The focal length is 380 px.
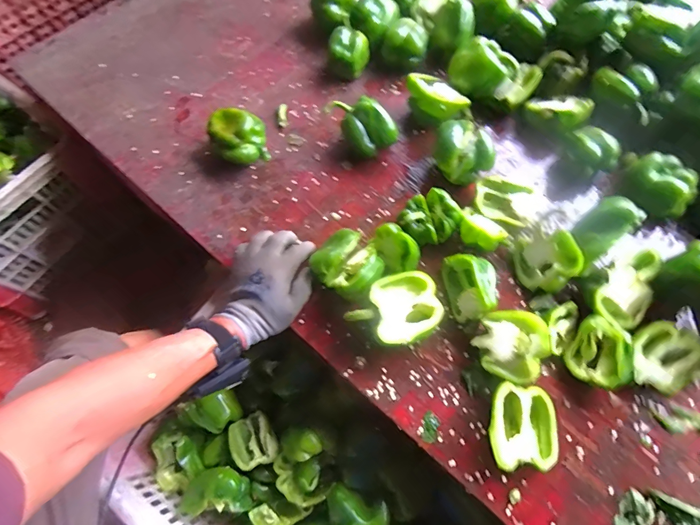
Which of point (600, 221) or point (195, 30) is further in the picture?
point (195, 30)

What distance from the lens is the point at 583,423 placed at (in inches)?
17.19

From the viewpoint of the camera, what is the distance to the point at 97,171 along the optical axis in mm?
767

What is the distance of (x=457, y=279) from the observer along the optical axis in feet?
1.611

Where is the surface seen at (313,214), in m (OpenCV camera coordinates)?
(-0.053, -0.071, 0.565)

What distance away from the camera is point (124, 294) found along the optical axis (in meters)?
0.946

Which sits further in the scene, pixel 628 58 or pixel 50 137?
pixel 50 137

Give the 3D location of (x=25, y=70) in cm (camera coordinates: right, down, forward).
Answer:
(-56.9, -33.6, 67.4)

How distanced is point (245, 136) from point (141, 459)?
1.639 feet

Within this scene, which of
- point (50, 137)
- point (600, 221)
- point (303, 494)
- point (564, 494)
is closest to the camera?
point (564, 494)

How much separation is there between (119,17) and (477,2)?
63.6cm

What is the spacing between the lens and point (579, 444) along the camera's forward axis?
1.407 ft

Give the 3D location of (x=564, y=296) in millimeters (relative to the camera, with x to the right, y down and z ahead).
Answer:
(266, 42, 476)

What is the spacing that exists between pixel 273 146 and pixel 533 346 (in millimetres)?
467

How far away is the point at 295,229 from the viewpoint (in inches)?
21.85

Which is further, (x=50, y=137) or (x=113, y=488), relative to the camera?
(x=50, y=137)

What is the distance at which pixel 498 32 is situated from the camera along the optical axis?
2.004 feet

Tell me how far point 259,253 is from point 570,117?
482 mm

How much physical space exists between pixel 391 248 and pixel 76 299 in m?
0.786

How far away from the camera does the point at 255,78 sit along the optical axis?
2.211ft

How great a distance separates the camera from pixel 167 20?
0.749 metres

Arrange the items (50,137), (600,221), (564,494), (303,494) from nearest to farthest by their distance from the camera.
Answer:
(564,494) < (600,221) < (303,494) < (50,137)

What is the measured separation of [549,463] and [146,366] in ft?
1.378
